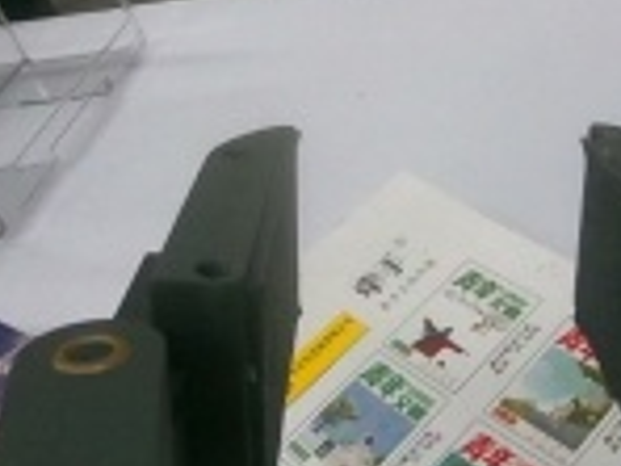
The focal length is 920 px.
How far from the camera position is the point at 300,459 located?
0.222 m

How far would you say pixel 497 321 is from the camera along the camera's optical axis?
0.233m

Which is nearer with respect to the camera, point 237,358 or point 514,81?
point 237,358

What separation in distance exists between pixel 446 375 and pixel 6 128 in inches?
11.92

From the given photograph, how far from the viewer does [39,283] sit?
0.352 meters

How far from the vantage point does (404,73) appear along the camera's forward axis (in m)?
0.380

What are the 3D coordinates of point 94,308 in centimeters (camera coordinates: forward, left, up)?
(33.0, 7.5, -2.6)

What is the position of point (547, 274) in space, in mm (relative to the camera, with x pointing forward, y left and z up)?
(239, -62, -11)

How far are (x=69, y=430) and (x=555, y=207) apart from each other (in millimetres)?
251

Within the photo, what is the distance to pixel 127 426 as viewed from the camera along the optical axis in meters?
0.063

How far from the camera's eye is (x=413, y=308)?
242 millimetres

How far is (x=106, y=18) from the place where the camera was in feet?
1.709

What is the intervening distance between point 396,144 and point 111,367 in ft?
0.928

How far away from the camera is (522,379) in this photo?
21.9 cm

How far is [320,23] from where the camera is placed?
43.7 centimetres

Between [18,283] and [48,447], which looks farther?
[18,283]

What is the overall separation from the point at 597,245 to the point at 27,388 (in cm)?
5.9

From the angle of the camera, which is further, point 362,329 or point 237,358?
point 362,329

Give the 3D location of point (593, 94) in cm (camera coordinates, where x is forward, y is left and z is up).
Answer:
(33.1, -10.5, 5.1)

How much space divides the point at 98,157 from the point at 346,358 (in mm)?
208

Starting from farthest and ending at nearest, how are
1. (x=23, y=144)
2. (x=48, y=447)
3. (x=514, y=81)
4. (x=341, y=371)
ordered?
(x=23, y=144) → (x=514, y=81) → (x=341, y=371) → (x=48, y=447)

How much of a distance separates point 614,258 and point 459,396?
0.439 feet

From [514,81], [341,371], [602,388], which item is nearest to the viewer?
[602,388]
